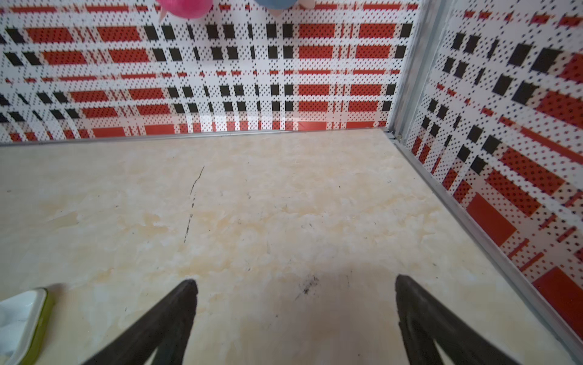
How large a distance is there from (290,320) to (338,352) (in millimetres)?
45

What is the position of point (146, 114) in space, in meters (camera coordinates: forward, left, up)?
(0.465, 0.335, 0.137)

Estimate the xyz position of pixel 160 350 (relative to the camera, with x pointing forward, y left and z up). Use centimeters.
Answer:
(8.0, 5.2, -6.2)

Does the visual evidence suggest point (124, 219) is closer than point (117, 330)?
No

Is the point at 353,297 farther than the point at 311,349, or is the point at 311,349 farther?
the point at 353,297

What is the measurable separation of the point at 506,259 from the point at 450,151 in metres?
0.177

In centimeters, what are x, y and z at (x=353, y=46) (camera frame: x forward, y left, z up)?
(41.2, -12.2, 25.1)

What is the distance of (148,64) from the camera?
409 mm

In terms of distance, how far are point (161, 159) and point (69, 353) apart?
0.899 feet

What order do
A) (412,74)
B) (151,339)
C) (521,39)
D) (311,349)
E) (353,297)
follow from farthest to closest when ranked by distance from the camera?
(412,74), (521,39), (353,297), (311,349), (151,339)

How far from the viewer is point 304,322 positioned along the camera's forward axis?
0.184 metres

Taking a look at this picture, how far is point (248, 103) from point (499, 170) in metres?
0.458

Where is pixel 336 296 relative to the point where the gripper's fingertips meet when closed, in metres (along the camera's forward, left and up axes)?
(0.105, -0.043, -0.056)

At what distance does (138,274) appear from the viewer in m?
0.217

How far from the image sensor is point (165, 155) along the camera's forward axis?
385 mm

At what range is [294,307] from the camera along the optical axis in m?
0.193

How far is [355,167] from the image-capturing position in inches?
13.99

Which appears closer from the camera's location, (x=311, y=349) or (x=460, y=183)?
(x=311, y=349)

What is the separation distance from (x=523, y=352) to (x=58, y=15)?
737mm

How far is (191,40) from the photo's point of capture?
1.287ft

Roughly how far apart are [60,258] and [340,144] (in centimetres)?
42.7

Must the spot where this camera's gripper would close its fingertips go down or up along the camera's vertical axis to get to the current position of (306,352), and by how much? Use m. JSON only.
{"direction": "down", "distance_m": 0.082}

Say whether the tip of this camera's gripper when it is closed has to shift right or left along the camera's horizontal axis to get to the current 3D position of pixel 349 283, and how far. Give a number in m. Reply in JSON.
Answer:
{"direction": "right", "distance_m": 0.057}

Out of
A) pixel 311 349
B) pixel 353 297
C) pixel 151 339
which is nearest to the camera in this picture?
pixel 151 339

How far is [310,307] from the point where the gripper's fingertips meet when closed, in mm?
117

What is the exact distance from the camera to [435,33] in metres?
0.371

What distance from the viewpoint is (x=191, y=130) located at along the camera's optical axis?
492mm
